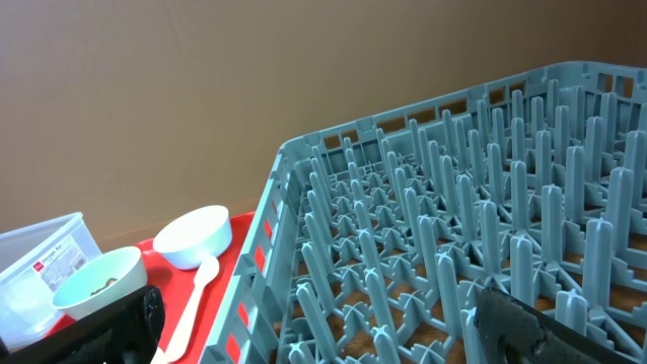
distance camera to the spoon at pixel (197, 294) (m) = 0.412
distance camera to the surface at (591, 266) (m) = 0.252
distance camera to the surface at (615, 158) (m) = 0.391
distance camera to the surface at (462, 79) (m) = 0.561
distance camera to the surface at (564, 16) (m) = 0.515
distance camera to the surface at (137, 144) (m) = 0.622
